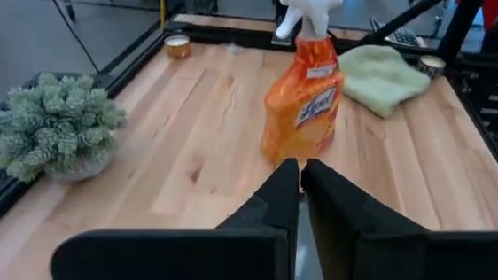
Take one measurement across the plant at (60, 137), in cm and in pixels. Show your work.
Real size ≈ 13.4 cm
Opposite edges: (46, 73), (68, 172)
Apparent size = √((68 − 46)² + (172 − 73)²) = 101 px
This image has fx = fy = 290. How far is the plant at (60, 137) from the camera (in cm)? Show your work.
Depth = focal length × real size / apparent size = 290 × 13.4 / 101 = 38.5 cm
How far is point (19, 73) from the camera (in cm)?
205.2
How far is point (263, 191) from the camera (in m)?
0.076
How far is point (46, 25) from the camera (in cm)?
263.5
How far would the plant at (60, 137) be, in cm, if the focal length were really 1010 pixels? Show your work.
Depth = focal length × real size / apparent size = 1010 × 13.4 / 101 = 134.0 cm
